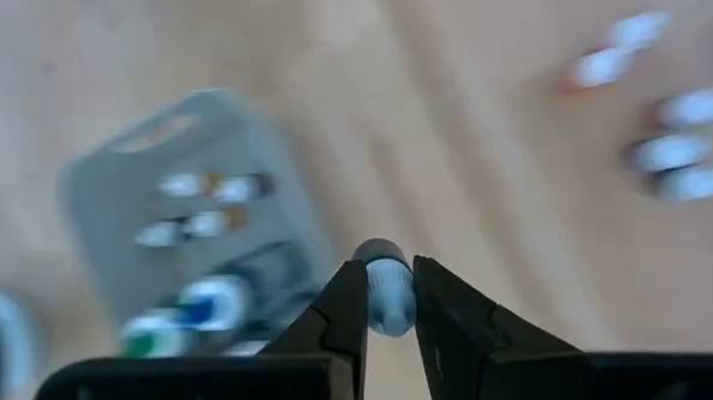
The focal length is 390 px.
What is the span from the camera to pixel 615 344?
0.836 ft

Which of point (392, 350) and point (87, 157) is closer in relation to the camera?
point (87, 157)

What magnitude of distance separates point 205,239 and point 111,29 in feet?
0.61

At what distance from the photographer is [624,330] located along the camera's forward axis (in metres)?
0.25

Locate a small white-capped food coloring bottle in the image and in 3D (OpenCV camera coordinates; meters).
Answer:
(385, 296), at (0.007, 0.023, 0.094)

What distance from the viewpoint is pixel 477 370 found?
2.44 inches

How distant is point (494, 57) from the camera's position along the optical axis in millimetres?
255

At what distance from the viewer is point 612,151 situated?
0.25 meters

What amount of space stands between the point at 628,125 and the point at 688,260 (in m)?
0.09

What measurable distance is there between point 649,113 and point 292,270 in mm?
257

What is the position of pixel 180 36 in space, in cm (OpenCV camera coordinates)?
(-13.6, -12.6, 29.7)

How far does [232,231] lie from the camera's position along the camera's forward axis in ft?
0.98

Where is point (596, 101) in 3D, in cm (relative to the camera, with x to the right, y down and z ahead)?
(15.1, -6.2, 24.5)

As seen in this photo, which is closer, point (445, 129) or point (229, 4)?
point (445, 129)

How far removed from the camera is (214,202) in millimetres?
300

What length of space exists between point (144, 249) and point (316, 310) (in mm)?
258

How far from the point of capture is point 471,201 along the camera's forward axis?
265 mm

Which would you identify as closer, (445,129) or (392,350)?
(445,129)
